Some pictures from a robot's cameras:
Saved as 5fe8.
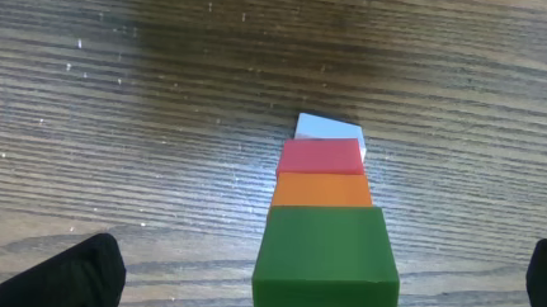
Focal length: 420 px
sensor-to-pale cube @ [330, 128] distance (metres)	0.17
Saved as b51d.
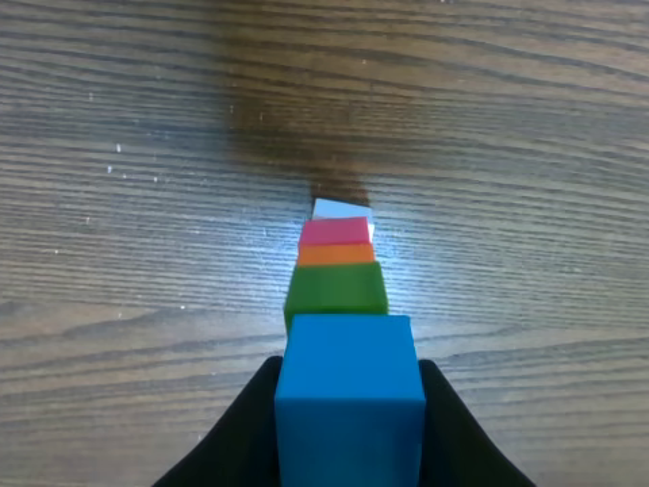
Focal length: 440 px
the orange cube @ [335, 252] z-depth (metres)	0.14
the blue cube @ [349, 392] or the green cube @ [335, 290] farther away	green cube
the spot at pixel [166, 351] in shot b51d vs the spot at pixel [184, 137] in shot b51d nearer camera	spot at pixel [184, 137] in shot b51d
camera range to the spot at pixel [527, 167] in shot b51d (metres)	0.20
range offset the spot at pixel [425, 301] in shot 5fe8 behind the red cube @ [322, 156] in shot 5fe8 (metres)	0.06
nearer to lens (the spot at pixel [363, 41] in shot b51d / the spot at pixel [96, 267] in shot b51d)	spot at pixel [363, 41] in shot b51d
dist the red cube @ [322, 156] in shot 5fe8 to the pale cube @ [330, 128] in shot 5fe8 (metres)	0.04
